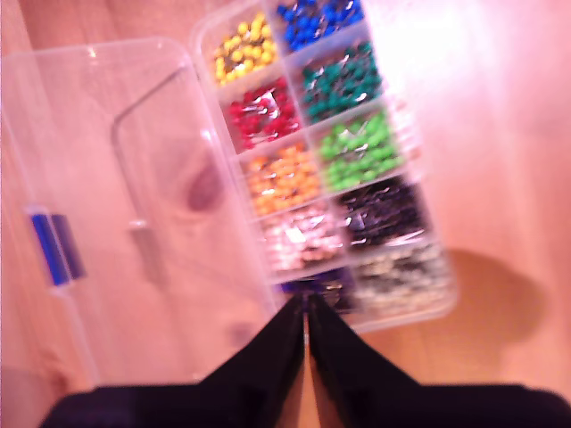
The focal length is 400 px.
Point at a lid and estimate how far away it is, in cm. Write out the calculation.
Pixel: (116, 138)
Endpoints: (78, 46), (190, 377)
Size in pixels = sqrt((190 - 78)^2 + (377 - 46)^2) = 349 px
True size ≈ 16.2 cm
Depth = focal length * true size / size in pixels = 400 * 16.2 / 349 = 18.6 cm
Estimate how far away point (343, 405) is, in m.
0.077
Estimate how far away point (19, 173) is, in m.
0.206
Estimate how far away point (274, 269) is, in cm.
16.2
